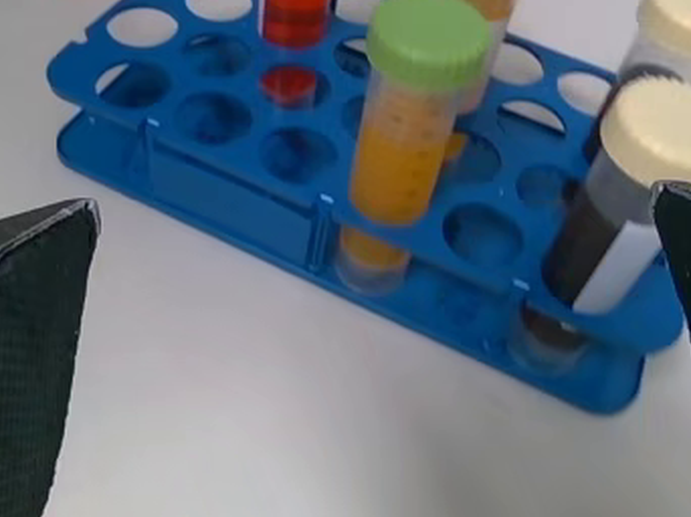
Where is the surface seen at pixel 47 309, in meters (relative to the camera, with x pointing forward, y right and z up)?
(0.083, -0.031, -0.005)

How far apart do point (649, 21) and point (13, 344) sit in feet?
0.79

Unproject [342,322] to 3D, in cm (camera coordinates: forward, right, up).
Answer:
(30.1, -0.1, -2.3)

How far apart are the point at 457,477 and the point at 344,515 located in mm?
40

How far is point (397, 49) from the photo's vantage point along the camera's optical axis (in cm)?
21.7

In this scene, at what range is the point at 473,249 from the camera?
28.0 cm

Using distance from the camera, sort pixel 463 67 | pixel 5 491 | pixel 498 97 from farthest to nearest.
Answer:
pixel 498 97, pixel 463 67, pixel 5 491

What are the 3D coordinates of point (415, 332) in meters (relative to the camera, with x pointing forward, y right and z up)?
(0.303, 0.026, -0.026)

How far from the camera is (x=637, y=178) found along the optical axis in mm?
214

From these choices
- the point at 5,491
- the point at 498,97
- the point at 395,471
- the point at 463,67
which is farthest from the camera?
the point at 498,97

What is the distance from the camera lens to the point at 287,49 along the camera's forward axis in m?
0.32

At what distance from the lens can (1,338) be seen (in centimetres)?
7.1

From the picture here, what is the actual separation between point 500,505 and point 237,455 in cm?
8.5

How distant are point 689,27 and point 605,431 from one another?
0.456ft

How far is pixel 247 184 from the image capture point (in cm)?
28.4

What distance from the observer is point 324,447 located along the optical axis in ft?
0.89

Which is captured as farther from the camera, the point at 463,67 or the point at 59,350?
the point at 463,67

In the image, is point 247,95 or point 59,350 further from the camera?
point 247,95

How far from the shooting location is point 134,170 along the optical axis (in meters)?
0.32

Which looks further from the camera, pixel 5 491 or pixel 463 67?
pixel 463 67

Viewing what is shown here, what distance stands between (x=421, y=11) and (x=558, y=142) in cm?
11.7

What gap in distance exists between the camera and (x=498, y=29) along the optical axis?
0.28 m
